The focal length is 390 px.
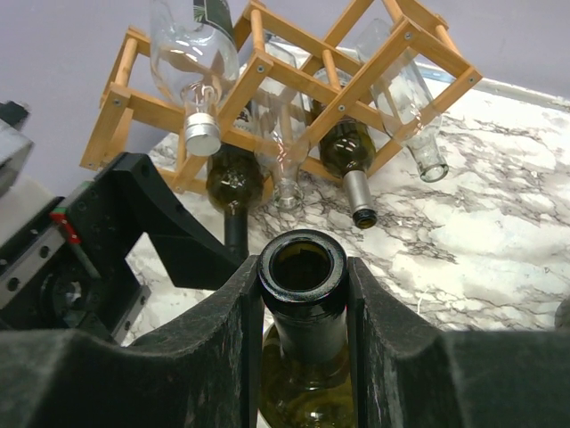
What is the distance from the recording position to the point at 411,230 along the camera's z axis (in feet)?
1.66

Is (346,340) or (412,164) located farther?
(412,164)

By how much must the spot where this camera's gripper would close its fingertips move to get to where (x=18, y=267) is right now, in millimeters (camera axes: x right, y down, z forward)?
(-125, 4, 30)

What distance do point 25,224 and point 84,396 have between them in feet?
0.57

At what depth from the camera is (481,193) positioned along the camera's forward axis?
512 millimetres

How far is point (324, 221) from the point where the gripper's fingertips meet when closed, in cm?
40.0

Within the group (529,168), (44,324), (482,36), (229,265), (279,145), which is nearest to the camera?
(44,324)

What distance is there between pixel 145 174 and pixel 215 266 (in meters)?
0.07

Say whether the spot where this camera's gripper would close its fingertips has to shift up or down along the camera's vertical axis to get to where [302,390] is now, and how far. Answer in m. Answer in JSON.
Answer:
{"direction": "down", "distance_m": 0.060}

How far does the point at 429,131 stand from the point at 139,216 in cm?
29.7

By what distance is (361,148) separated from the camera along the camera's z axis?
0.48 metres

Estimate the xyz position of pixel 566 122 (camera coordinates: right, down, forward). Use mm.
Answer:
(432, -140, 550)

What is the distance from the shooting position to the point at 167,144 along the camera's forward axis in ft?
2.37

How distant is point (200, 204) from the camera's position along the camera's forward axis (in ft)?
2.02

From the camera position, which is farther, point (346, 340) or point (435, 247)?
point (435, 247)

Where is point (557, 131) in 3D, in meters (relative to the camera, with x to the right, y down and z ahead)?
(0.413, -0.125, 0.545)

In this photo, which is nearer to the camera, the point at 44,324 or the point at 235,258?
the point at 44,324

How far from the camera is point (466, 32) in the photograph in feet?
2.01

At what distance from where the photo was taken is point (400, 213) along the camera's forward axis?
0.52 metres

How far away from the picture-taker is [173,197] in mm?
245

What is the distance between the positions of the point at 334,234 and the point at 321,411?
0.36m

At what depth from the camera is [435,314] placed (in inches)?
17.07

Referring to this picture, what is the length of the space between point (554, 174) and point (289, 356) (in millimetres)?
518

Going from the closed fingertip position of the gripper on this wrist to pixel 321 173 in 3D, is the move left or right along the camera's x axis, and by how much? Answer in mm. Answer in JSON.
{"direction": "right", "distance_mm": 41}

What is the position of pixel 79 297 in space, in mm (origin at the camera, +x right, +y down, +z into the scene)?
(-110, 45, 219)

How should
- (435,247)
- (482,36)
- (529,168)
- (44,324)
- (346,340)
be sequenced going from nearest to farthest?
(346,340) < (44,324) < (435,247) < (529,168) < (482,36)

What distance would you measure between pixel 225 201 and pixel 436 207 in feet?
0.93
